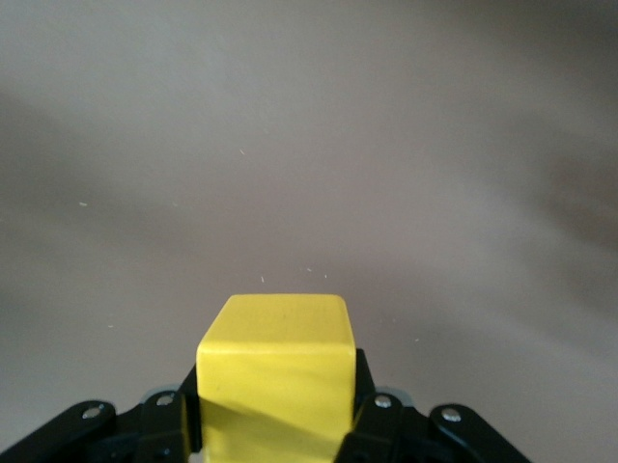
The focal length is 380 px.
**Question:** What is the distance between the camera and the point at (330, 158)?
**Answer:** About 0.399 m.

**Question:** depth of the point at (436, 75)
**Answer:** Its depth is about 0.381 m.

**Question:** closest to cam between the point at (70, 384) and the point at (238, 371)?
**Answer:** The point at (238, 371) sits closer.

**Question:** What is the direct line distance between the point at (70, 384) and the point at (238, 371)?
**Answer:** 0.459 m

